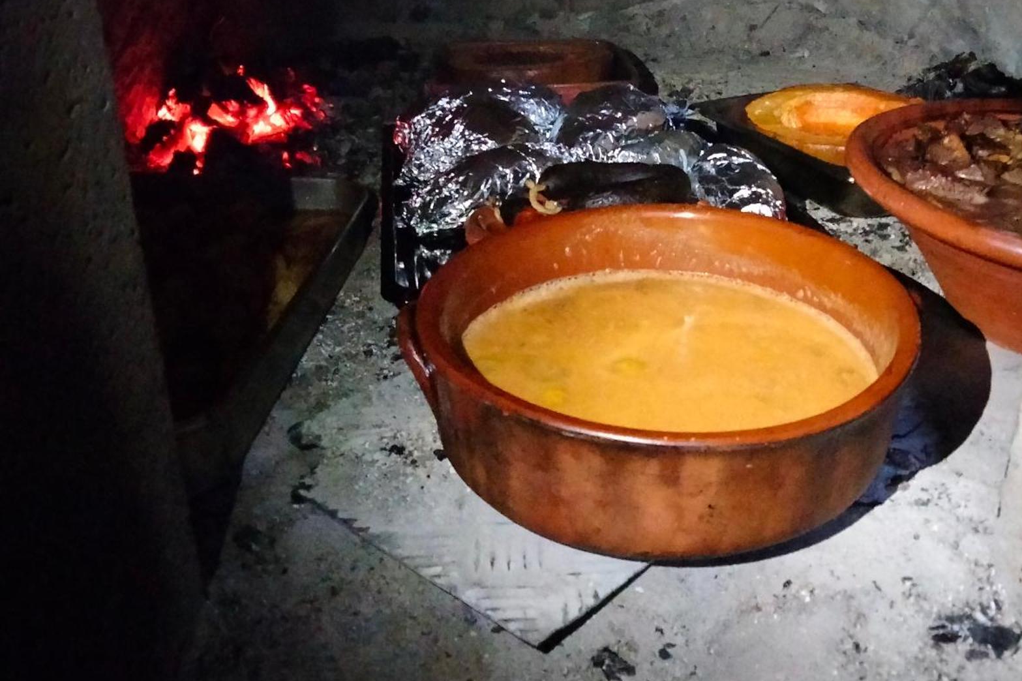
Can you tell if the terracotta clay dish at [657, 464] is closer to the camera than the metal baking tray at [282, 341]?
Yes
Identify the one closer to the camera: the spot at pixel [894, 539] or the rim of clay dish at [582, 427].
When the spot at pixel [894, 539] and the rim of clay dish at [582, 427] are compared by distance to the camera, the closer is the rim of clay dish at [582, 427].
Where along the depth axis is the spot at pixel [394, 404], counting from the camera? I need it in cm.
The distance from the camera to the spot at pixel [394, 404] is 100 centimetres.
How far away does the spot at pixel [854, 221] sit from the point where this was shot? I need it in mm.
Relative to the camera, the spot at pixel [854, 221] sits at a depth of 1293 millimetres.
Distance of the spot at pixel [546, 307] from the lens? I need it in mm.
The distance between the lens and the spot at pixel [546, 307] is 907 millimetres.
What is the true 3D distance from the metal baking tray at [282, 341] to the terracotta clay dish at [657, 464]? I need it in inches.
The estimated distance from the terracotta clay dish at [657, 464] to the metal baking tray at [282, 341] is 15 inches.
